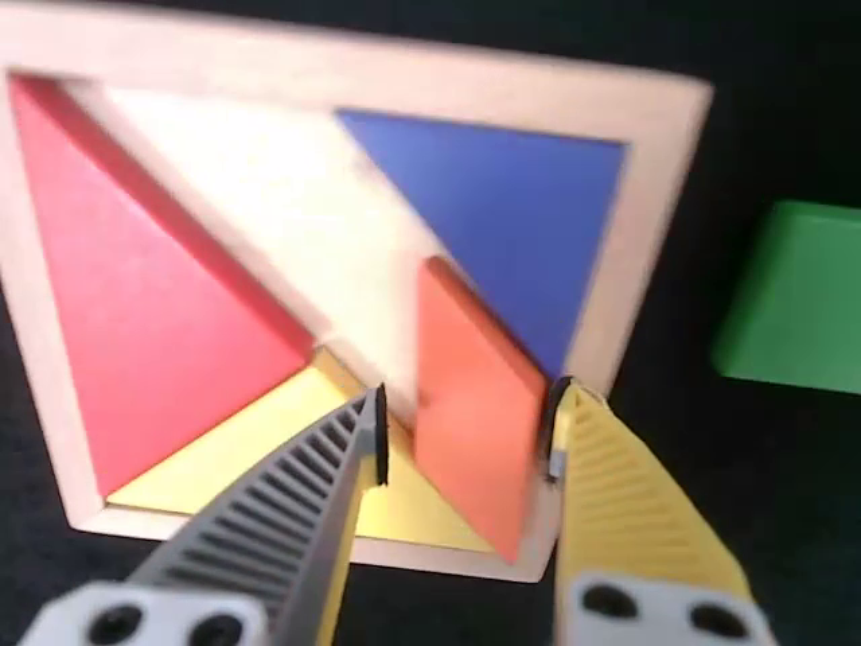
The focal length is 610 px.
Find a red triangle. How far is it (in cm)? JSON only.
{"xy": [135, 310], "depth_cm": 11.6}
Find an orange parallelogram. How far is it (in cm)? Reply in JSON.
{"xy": [470, 404], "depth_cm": 12.2}
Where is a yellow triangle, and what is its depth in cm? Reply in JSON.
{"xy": [240, 442], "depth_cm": 13.4}
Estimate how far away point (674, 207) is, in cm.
10.8
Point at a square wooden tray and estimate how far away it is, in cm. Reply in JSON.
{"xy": [662, 201], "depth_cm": 10.1}
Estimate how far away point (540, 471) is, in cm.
13.5
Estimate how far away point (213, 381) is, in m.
0.12
